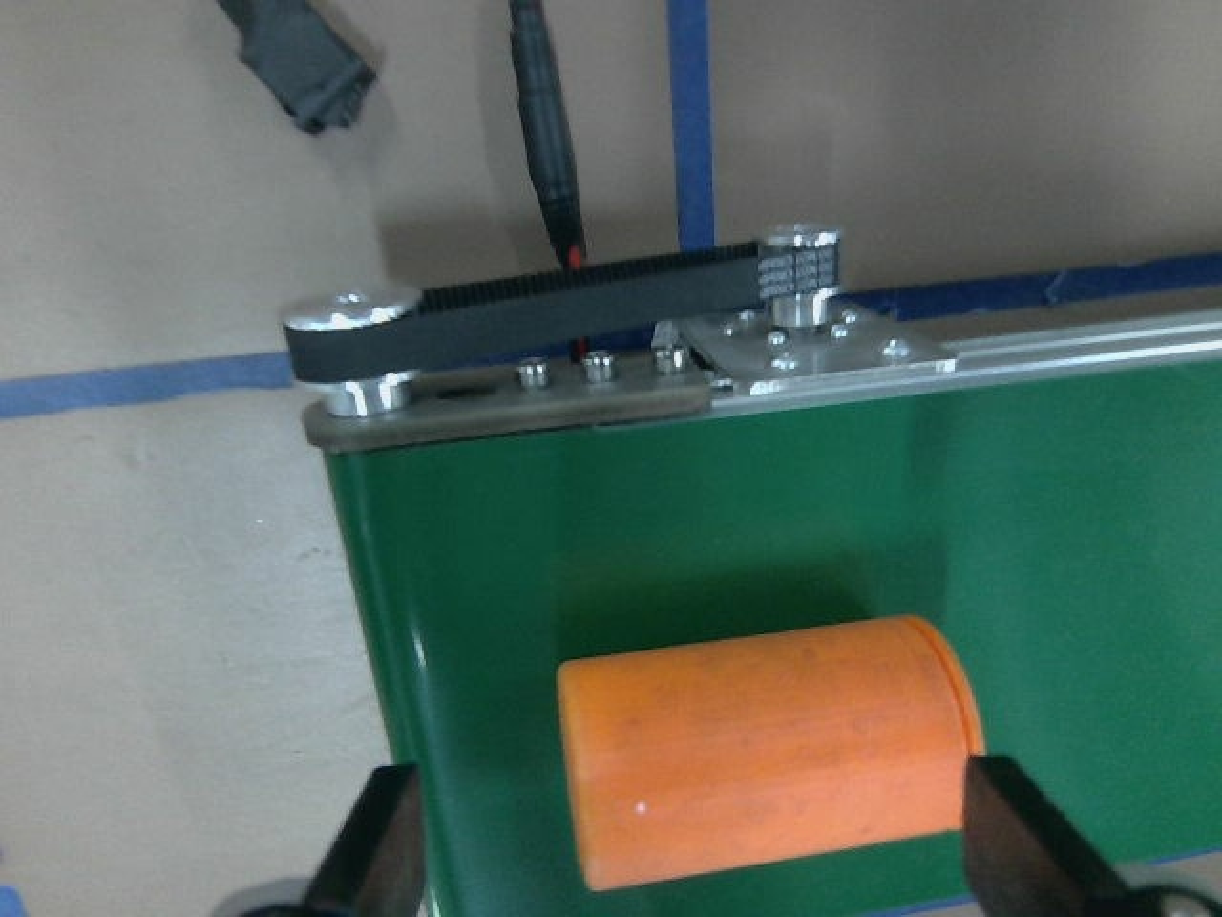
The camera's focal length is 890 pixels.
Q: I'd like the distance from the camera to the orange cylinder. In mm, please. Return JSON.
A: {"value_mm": 176}
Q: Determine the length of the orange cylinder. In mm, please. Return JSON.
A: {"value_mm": 84}
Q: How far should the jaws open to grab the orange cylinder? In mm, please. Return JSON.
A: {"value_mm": 44}
